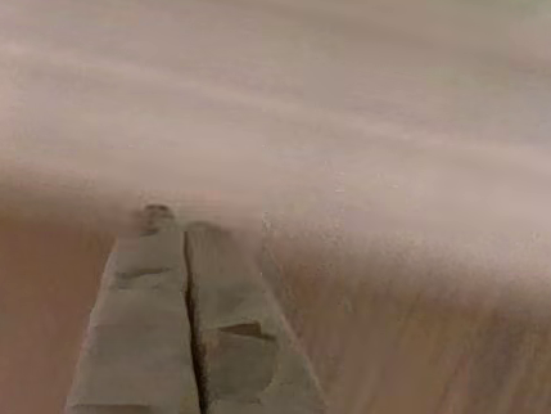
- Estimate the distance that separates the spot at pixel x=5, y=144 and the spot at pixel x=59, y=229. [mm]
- 83mm
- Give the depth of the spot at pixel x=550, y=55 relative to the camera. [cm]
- 35.9cm
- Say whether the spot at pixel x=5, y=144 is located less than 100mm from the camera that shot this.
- nope
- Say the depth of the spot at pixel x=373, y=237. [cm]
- 35.7cm
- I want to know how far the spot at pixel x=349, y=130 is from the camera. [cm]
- 34.7cm
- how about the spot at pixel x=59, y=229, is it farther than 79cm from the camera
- nope
